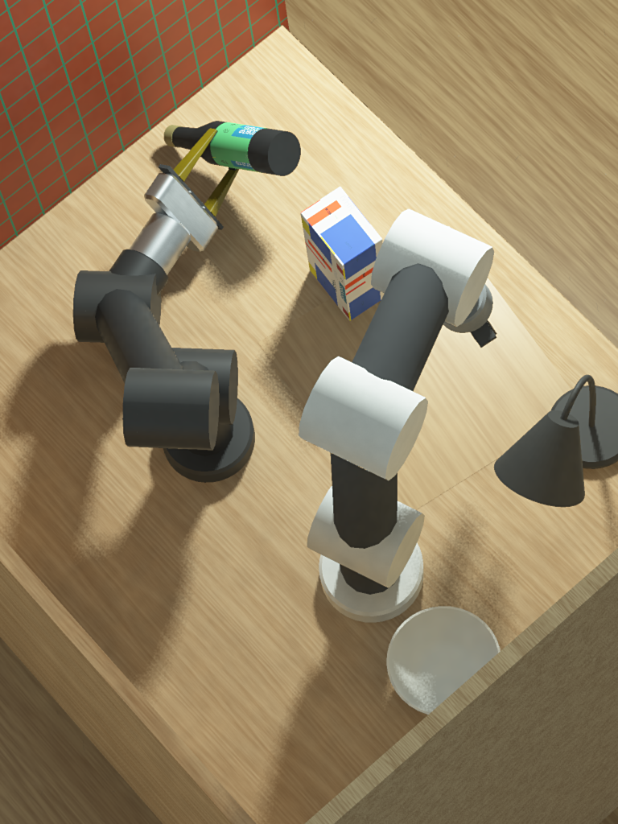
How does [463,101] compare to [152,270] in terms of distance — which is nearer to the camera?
[152,270]

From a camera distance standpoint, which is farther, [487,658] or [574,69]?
[574,69]

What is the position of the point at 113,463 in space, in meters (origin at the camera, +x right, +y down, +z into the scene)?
(-0.260, 0.068, 3.401)

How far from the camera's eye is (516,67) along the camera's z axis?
436.8cm

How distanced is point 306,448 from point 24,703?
0.862 meters

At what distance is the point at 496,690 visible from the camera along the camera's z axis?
268.3cm

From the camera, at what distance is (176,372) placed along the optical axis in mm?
3027

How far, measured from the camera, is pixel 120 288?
131.69 inches

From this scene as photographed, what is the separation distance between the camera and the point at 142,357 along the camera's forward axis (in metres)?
3.117

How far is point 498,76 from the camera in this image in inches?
171.85

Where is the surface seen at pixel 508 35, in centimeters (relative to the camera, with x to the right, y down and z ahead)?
(34.4, -64.9, 439.4)

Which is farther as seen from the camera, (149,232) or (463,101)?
(463,101)

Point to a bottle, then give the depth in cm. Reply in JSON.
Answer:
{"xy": [241, 146], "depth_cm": 340.1}

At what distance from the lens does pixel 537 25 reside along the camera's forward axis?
4.397 meters

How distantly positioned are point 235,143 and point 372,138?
239mm

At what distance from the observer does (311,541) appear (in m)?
3.144

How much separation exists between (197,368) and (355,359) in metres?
0.317

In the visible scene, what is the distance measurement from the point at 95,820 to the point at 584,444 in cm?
107.6
